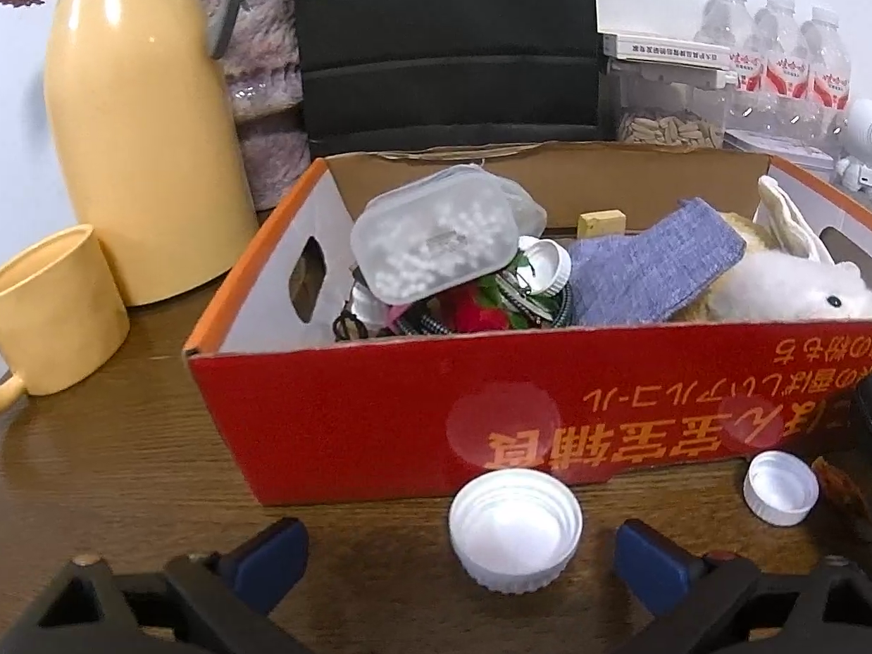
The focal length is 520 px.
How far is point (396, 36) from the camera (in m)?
0.354
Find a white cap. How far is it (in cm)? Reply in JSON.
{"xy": [515, 524], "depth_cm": 15.7}
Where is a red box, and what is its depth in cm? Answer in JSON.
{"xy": [315, 419], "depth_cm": 15.4}
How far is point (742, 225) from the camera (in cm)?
22.7
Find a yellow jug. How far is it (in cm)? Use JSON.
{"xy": [139, 113], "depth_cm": 24.7}
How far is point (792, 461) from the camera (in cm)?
17.2
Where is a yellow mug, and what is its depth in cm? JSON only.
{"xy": [53, 314], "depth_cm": 23.1}
